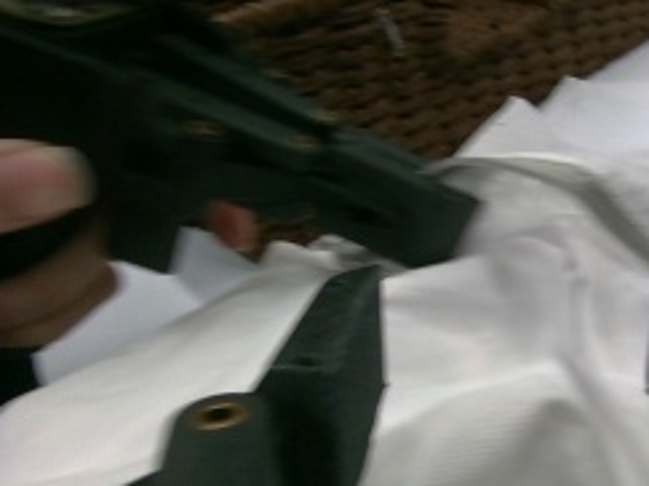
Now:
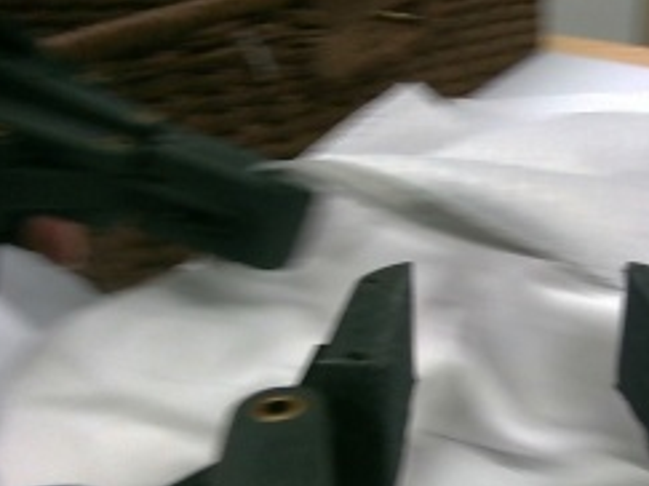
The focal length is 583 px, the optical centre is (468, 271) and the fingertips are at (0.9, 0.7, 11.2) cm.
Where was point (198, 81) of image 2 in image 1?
[338, 56]
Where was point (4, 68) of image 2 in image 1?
[209, 64]
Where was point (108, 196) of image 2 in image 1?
[289, 191]
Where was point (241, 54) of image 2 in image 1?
[379, 32]
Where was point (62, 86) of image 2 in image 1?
[255, 83]
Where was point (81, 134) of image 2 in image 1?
[275, 133]
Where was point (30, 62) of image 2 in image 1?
[226, 58]
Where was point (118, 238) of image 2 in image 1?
[273, 223]
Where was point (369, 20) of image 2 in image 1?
out of view
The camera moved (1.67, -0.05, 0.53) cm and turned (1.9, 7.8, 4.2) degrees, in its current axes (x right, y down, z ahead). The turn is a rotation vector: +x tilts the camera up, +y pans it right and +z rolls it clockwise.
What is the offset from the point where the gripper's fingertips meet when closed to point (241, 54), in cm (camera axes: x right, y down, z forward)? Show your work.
Match in image 1: (379, 32)
Lens distortion: small
Corrected for the turn = (379, 32) rotated by (-1.9, -7.8, -4.2) degrees = (280, 57)
Disparity in x = 280 - 241 = 39 px
Pixels from centre = 280 - 468 = -188 px
Depth = (focal length · move right - pixels from centre · move ahead) / disparity = (583 · 1.67 - (-188) · 0.53) / 39 = (973.61 - (-99.64)) / 39 = 1073.25 / 39 = 27.5 cm
Right of the camera ≈ -10.8 cm
Down from the camera ≈ -10.3 cm
Offset = (right, down, depth) - fingertips = (-10.8, -10.3, 27.5) - (0.9, 0.7, 11.2) = (-11.7, -11.0, 16.3) cm
Between the fingers? no
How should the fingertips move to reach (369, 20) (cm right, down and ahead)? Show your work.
Match in image 1: out of view, so can't triangulate
Depth ≈ 32.4 cm
Right of the camera ≈ -5.5 cm
Down from the camera ≈ -14.1 cm
Offset = (right, down, depth) - fingertips = (-5.5, -14.1, 32.4) - (0.9, 0.7, 11.2) = (-6.4, -14.8, 21.2) cm
Between the fingers? no
